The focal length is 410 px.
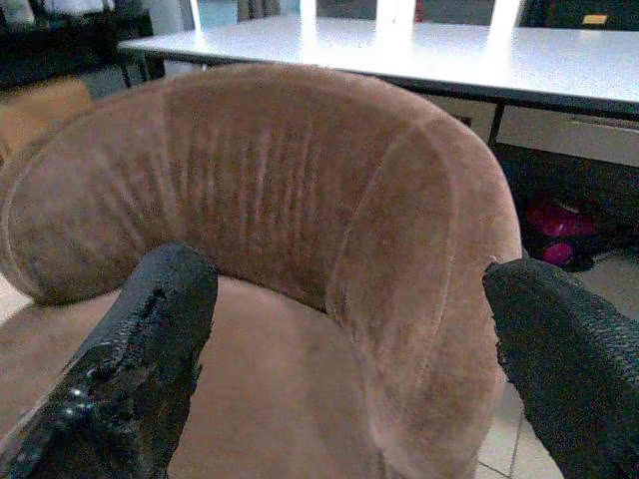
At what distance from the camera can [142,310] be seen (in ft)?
0.23

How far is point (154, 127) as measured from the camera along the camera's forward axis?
712mm

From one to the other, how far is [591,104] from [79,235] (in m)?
0.83

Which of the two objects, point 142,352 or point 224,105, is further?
point 224,105

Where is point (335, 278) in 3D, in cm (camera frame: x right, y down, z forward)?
(2.4, 6.4, 63.3)

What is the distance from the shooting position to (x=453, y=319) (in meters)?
0.39

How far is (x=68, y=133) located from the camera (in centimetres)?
68.6

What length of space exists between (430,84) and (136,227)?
57.1 cm

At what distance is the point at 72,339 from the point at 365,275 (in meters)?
0.47

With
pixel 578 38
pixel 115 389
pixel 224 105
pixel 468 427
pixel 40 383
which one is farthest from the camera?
pixel 578 38

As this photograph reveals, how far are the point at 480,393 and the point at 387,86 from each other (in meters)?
0.46

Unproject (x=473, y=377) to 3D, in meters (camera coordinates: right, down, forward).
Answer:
(0.140, 0.127, 0.369)

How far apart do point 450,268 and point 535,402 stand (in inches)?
13.48

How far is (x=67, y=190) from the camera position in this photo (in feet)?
2.21

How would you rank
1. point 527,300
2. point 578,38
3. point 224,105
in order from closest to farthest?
point 527,300 → point 224,105 → point 578,38

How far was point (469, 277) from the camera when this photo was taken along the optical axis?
40.0 centimetres

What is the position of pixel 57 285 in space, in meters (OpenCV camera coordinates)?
(-0.461, 0.083, 0.706)

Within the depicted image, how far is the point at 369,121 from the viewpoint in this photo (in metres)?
0.58

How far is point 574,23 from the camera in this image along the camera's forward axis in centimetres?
105.4

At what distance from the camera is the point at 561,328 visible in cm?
7.4

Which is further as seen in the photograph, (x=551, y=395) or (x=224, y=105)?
(x=224, y=105)

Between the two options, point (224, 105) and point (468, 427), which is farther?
point (224, 105)

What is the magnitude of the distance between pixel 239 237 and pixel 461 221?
40.7 cm
